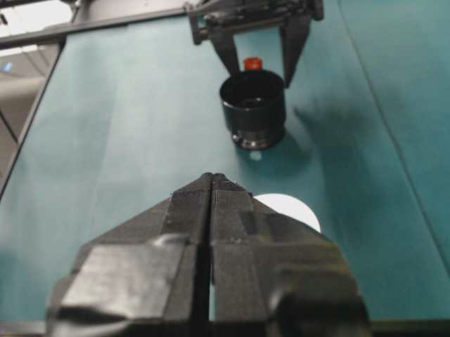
Teleop here, how wide is the holder seen at (253, 109) so I can set the jaws (inches)?
=> 2.6
